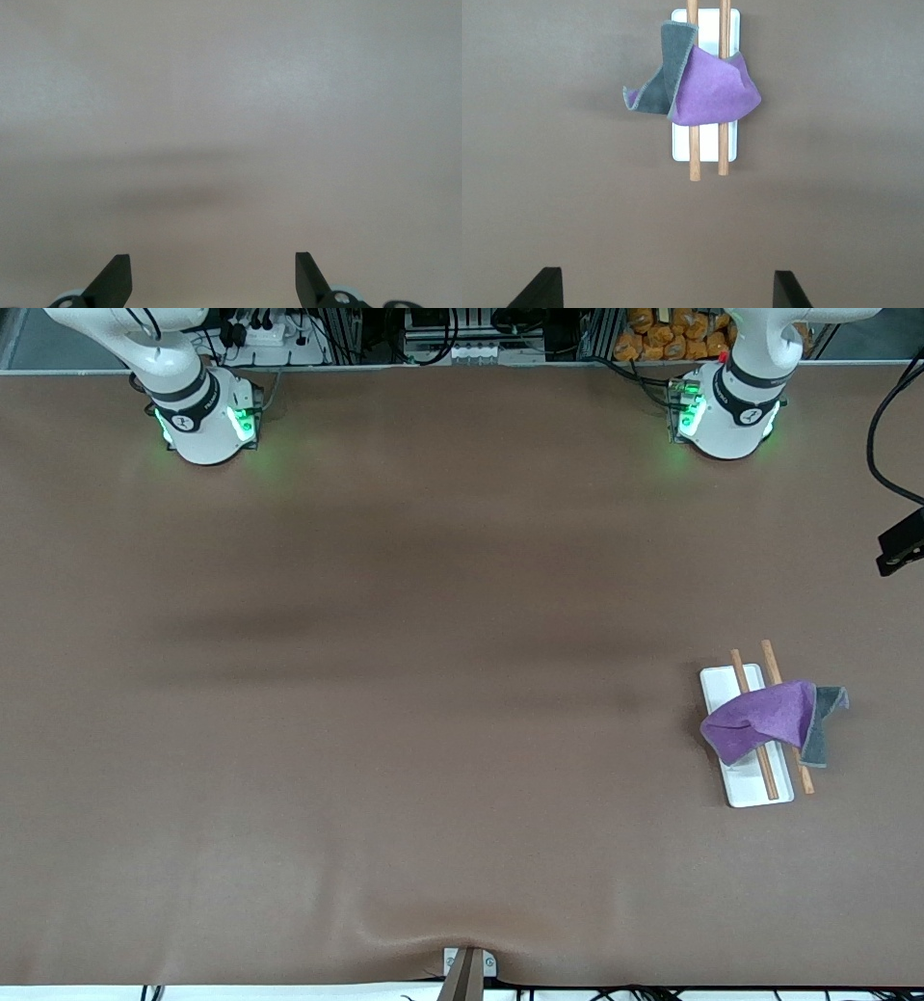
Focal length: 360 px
the towel at <712, 92> from fingertips, gripper axes:
35 millimeters to the right, 114 millimeters up and 288 millimeters forward.
